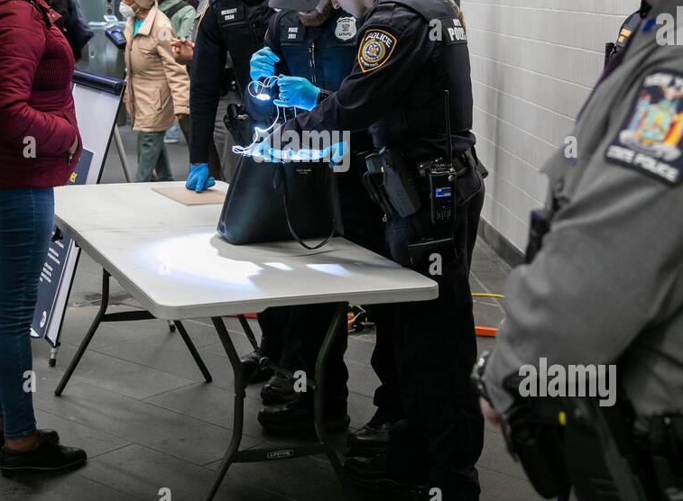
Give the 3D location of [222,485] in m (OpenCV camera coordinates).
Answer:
(-0.38, 0.75, 3.37)

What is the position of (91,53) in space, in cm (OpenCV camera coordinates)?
(-311, -245, 1275)

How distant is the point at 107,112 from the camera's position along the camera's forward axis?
4.27m

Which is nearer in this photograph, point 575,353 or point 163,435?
point 575,353

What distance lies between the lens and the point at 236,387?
2.94m

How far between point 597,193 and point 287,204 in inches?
73.3

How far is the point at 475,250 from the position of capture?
6867mm

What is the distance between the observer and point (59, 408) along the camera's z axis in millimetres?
3964

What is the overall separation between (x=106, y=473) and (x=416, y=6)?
1795mm

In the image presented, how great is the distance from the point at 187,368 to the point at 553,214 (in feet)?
10.4

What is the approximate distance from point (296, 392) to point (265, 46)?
1.26 m

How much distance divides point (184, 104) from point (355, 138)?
162 inches

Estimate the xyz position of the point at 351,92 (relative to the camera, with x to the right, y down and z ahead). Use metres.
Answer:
(0.03, -0.43, 2.84)

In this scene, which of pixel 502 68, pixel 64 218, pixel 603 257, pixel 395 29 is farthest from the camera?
pixel 502 68

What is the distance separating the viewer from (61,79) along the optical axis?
3.18m

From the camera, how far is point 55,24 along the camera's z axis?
3171 mm

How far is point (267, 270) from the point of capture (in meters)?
2.86

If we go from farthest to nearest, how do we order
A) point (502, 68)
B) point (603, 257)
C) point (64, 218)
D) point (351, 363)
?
1. point (502, 68)
2. point (351, 363)
3. point (64, 218)
4. point (603, 257)

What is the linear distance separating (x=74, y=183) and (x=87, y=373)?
2.85 ft

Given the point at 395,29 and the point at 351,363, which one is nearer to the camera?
the point at 395,29

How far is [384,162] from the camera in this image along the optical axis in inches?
117

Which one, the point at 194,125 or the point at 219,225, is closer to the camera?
the point at 219,225

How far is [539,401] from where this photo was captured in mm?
1411
